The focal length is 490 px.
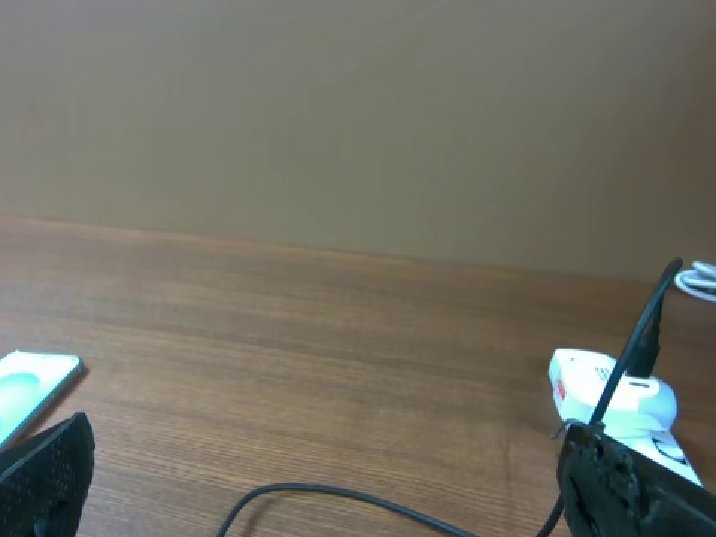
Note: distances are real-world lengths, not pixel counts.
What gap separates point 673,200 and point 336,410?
46.9 cm

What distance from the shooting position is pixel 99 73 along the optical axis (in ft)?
1.913

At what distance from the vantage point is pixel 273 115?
0.583 m

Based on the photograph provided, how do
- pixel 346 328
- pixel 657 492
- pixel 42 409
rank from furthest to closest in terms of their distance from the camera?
pixel 346 328 → pixel 42 409 → pixel 657 492

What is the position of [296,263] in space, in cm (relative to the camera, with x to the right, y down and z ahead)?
(-7.8, -0.7, 60.5)

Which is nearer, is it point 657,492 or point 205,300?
point 657,492

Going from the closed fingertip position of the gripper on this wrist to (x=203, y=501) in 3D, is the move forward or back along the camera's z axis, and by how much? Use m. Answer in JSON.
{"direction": "forward", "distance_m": 0.194}

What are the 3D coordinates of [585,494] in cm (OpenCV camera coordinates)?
(4.1, 4.0, 8.9)

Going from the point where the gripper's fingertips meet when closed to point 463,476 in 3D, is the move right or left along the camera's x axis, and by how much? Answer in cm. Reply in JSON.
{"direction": "right", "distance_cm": 7.5}

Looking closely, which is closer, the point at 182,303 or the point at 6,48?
the point at 182,303

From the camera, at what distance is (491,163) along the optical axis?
579 mm

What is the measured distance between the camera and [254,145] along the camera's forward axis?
1.972 ft

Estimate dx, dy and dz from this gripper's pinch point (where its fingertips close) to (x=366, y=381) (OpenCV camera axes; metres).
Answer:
(0.013, 0.060, 0.312)

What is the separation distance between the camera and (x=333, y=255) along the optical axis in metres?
0.631

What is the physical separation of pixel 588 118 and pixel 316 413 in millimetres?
435

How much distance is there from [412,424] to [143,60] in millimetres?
519

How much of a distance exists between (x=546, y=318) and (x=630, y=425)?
20.6 centimetres

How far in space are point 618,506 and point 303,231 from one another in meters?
0.582

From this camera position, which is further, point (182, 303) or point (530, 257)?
point (530, 257)

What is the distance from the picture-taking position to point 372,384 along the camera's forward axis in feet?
1.323

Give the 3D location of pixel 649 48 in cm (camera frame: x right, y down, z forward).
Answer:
(29.9, -22.6, 51.2)

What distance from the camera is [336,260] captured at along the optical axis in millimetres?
617

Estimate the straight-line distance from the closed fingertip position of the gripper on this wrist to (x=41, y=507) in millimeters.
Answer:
50

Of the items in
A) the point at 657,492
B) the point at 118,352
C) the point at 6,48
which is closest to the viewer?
the point at 657,492

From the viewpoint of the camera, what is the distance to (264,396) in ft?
1.244

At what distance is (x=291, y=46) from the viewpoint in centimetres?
54.7
